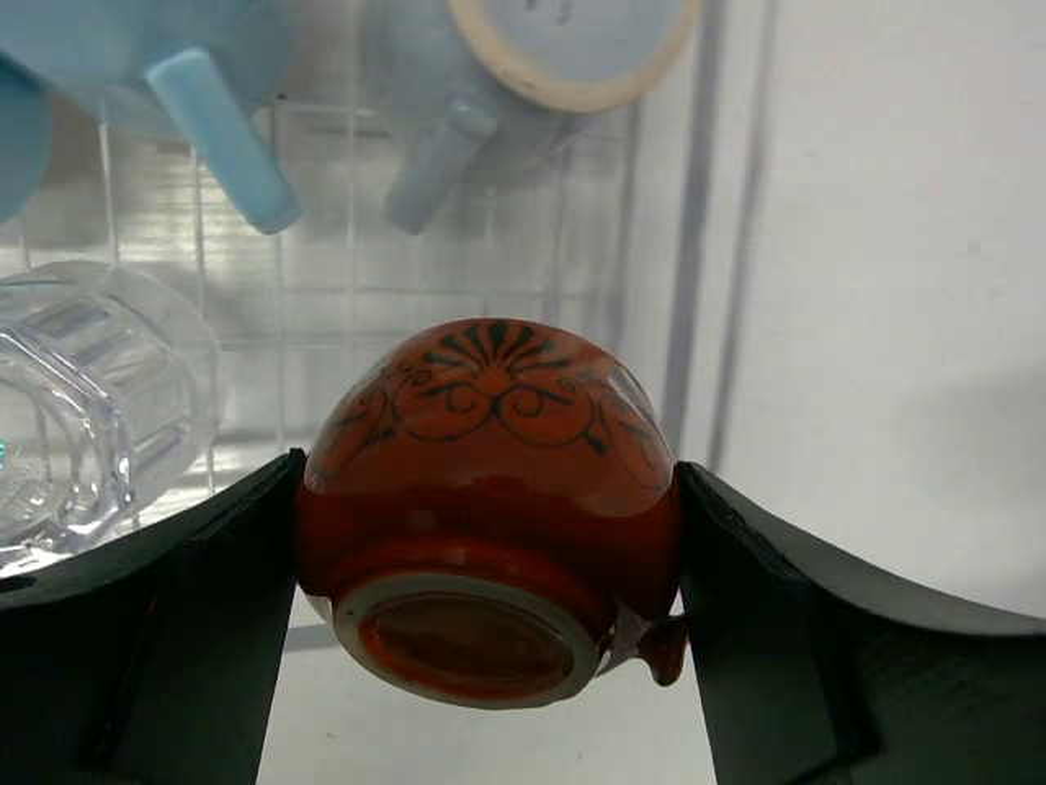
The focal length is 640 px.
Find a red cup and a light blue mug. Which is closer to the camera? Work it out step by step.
Red cup: at (487, 511), depth ~ 10.2 cm
Light blue mug: at (165, 69), depth ~ 13.5 cm
Comparison: 10.2 < 13.5
Closer to the camera: red cup
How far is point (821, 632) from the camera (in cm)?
7.4
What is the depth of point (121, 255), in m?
0.253
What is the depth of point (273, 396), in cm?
28.2
